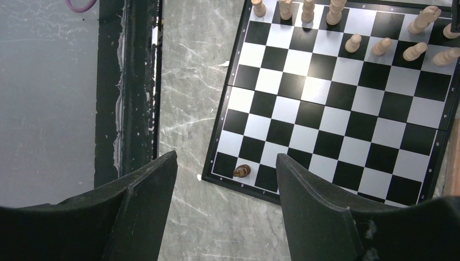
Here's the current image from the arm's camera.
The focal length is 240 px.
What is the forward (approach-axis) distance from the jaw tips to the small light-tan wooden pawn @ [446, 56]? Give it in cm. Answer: 14
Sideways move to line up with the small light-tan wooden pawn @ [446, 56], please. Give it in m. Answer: 0.24 to the right
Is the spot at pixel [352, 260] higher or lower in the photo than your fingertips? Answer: lower
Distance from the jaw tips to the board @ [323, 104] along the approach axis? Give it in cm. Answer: 14
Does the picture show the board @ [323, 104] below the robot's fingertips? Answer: no
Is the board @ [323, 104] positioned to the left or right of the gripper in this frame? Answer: right
